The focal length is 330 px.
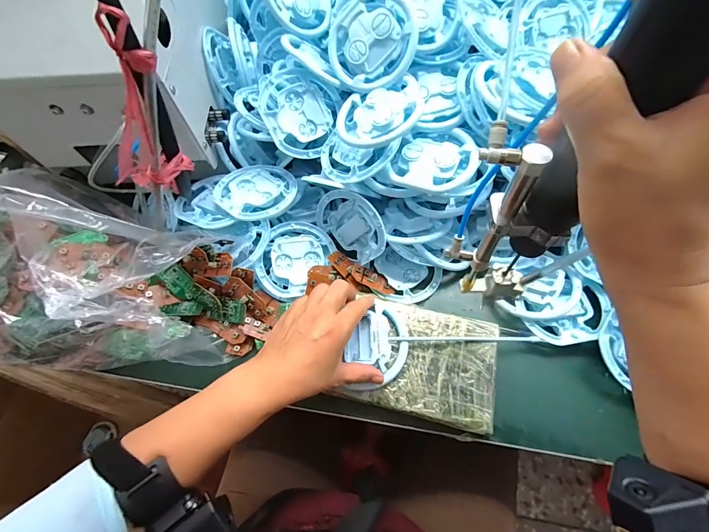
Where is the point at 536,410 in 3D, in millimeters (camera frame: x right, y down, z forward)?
(205, 163, 377)

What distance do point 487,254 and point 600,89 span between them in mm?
152

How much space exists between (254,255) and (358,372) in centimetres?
19.5

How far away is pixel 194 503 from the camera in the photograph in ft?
0.870

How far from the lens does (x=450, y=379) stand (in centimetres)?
37.2

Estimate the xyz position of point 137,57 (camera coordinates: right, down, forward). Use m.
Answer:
(-0.147, -0.141, 0.226)

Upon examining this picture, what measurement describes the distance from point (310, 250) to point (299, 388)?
0.196 metres

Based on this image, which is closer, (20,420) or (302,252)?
(302,252)

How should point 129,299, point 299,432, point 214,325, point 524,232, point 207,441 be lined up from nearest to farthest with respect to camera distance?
1. point 524,232
2. point 207,441
3. point 129,299
4. point 214,325
5. point 299,432

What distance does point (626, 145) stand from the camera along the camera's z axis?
12.8cm

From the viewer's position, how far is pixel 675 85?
0.128 meters

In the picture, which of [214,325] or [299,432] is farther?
[299,432]

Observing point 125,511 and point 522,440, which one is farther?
point 522,440

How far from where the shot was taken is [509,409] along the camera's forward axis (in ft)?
1.271

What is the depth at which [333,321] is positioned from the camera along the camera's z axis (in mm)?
318

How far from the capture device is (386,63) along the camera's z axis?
392 millimetres

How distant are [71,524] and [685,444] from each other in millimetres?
361

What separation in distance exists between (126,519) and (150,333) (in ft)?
0.572

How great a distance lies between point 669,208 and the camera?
0.129 metres

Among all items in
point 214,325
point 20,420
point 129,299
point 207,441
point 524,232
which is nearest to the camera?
point 524,232

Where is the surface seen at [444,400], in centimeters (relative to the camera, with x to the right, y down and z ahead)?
(9.8, 14.6, 36.2)

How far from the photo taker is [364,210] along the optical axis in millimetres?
406

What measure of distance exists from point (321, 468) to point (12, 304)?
61.0cm
